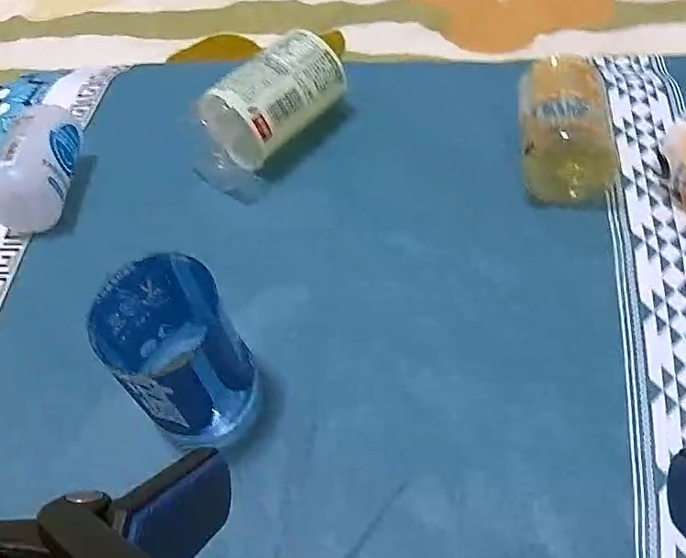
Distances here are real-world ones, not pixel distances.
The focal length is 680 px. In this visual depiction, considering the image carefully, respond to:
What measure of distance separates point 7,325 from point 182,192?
5.77 inches

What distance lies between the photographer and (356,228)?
41.1 cm

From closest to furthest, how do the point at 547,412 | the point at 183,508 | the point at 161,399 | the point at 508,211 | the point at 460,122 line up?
the point at 183,508
the point at 161,399
the point at 547,412
the point at 508,211
the point at 460,122

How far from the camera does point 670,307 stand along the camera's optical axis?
0.350 m

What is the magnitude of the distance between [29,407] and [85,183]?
17.5cm

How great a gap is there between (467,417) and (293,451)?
8.9 cm

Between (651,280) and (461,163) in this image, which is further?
(461,163)

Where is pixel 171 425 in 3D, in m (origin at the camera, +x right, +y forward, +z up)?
(-0.085, 0.322, -0.070)

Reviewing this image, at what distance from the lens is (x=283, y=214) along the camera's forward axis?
425 millimetres

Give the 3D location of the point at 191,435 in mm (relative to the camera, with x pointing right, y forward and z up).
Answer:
(-76, 327, -76)

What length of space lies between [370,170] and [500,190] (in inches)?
3.33

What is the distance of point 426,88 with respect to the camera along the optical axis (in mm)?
479

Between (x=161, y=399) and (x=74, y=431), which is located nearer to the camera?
(x=161, y=399)

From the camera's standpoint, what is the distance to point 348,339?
1.210ft

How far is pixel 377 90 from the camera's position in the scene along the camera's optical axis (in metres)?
0.484

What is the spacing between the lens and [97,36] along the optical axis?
0.919 meters

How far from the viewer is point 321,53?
0.430 m
